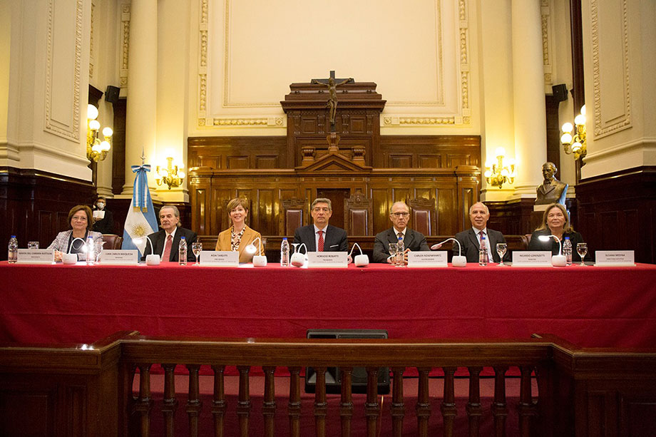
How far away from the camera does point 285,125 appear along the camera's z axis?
10602 mm

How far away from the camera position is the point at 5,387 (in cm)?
142

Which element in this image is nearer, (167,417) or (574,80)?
(167,417)

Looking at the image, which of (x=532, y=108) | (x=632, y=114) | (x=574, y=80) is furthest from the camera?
(x=532, y=108)

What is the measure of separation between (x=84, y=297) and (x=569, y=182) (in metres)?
10.4

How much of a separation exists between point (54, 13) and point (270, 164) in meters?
6.05

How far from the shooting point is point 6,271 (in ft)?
8.55

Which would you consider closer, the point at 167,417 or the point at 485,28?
the point at 167,417

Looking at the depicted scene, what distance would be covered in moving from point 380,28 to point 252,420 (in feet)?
33.8

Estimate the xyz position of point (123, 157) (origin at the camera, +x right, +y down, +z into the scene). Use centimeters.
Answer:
(-473, -141, 1016)

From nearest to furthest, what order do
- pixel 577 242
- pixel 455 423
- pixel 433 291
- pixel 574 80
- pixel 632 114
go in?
pixel 455 423 → pixel 433 291 → pixel 577 242 → pixel 632 114 → pixel 574 80

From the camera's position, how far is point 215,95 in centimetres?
1066

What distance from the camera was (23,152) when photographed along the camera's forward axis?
4594 millimetres

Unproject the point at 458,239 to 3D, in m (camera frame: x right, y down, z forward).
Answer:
(1.20, 0.20, 4.05)

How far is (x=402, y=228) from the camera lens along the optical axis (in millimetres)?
4027

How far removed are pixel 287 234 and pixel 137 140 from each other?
4118mm

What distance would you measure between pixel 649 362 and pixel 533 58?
948 cm

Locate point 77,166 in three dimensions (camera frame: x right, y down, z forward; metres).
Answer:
(-2.99, -0.62, 5.26)

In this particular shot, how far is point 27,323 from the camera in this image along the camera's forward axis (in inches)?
101

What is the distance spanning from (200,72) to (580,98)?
27.0 ft

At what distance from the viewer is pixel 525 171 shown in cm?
930

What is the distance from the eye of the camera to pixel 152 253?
3.85m

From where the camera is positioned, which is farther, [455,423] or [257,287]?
[257,287]
